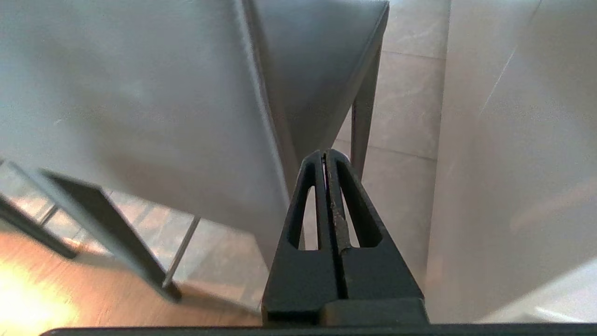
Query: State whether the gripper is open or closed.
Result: closed
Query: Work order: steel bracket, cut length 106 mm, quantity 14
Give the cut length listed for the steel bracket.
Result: 106 mm
Query: Which one is less deep in the scene, the spot at [5, 276] or the spot at [10, 108]?
Result: the spot at [10, 108]
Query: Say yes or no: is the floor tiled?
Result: yes
Query: quick q: the spot at [338, 21] farther from cam than the white slab at pixel [513, 140]? Answer yes or no.
Result: yes
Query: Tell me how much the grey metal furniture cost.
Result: can't tell from the photo
Query: If you measured straight from the spot at [338, 21] to the spot at pixel [140, 102] with a ruler, what would you get? [cm]
Result: about 34.6 centimeters
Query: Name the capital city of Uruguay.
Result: Montevideo
Query: distance from camera to the spot at pixel [140, 102]? [cm]
Result: about 16.3 centimeters
